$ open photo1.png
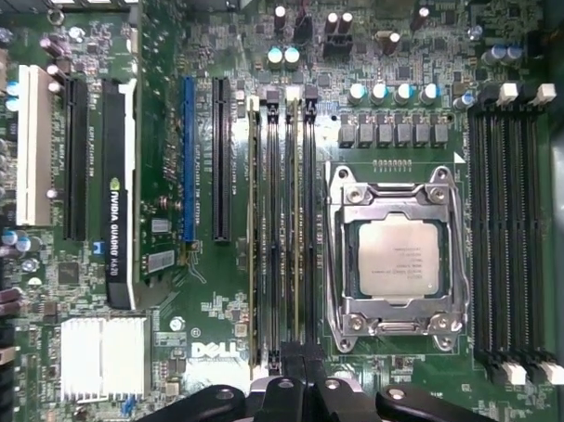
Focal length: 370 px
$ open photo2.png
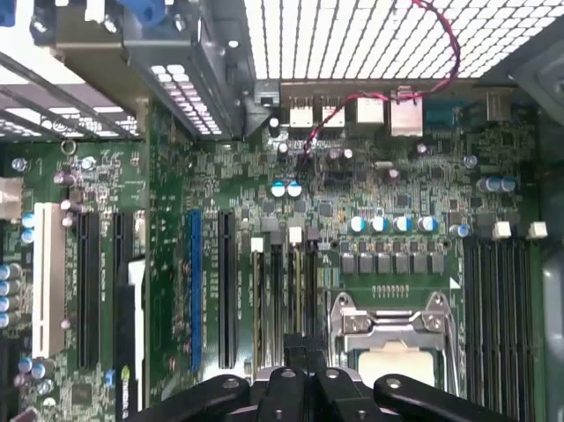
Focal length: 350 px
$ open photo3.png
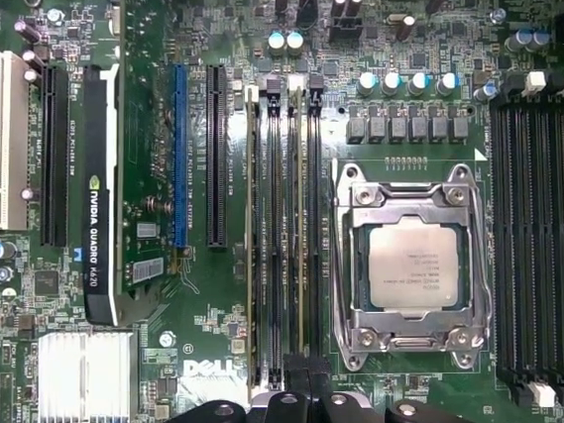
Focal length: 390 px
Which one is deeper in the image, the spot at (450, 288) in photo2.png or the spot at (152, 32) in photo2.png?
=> The spot at (450, 288) in photo2.png is further away.
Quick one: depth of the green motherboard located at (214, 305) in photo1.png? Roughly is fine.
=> About 20 cm from the camera.
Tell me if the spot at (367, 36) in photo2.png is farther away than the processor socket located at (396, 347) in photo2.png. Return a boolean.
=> false
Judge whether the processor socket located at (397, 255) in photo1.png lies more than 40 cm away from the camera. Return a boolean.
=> false
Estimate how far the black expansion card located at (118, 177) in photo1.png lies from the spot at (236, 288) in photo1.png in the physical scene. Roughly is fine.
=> About 9 cm.
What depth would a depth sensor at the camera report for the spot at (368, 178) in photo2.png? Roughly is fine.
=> Roughly 21 cm.
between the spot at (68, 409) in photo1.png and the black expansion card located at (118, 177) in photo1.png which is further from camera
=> The spot at (68, 409) in photo1.png is the more distant one.
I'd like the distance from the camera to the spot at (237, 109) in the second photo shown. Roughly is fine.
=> About 18 cm.
